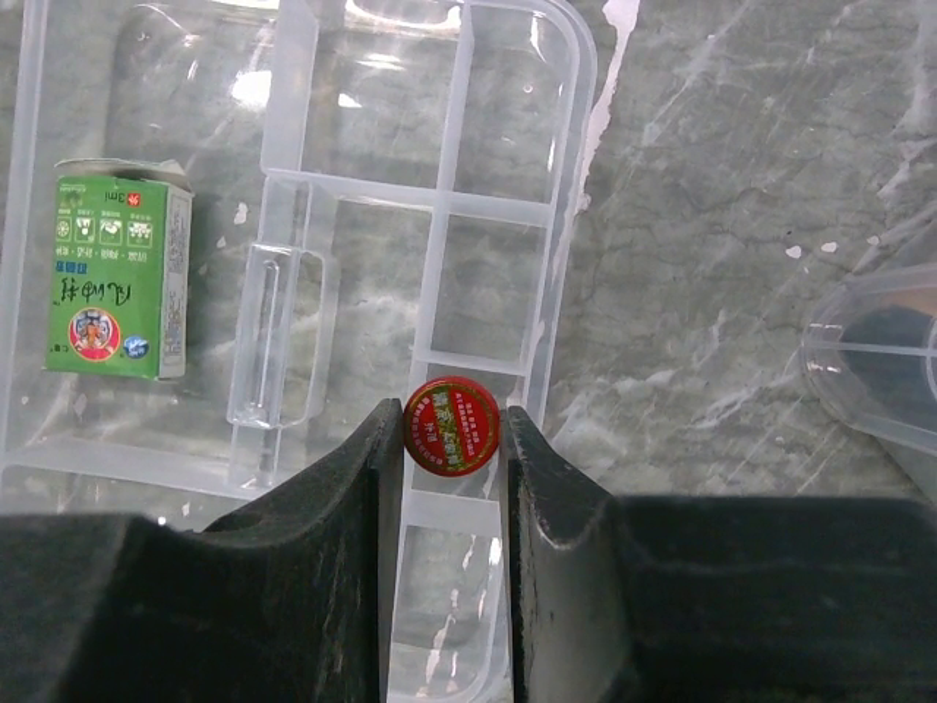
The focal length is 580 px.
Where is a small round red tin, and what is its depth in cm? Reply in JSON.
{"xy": [453, 426], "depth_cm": 14.6}
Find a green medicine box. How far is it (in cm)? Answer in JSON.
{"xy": [114, 276], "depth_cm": 16.2}
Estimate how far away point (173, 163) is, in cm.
17.3
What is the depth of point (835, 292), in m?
0.176
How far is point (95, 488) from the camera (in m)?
0.189
